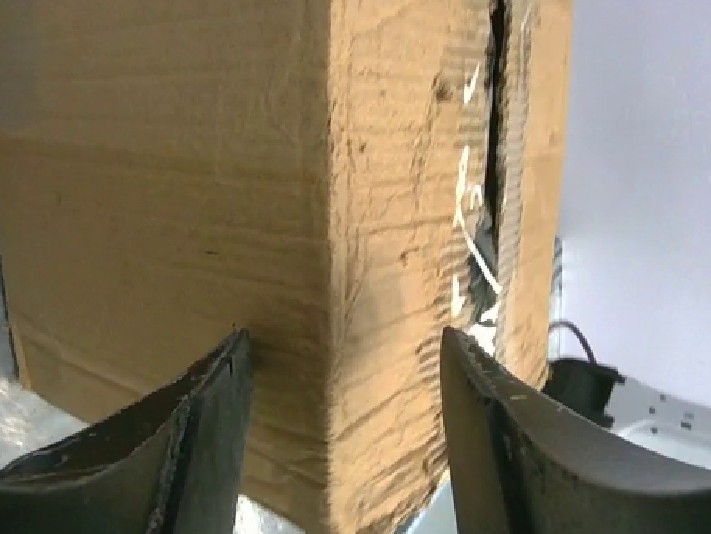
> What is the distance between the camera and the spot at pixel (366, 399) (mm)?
145 mm
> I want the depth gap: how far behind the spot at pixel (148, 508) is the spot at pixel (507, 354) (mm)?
148 mm
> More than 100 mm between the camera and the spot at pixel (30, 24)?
yes
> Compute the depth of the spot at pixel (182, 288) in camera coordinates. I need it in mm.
154 mm
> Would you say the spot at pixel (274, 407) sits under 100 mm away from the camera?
no
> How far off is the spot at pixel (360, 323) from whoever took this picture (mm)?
137 mm
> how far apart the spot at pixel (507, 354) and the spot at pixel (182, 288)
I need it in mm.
122 mm
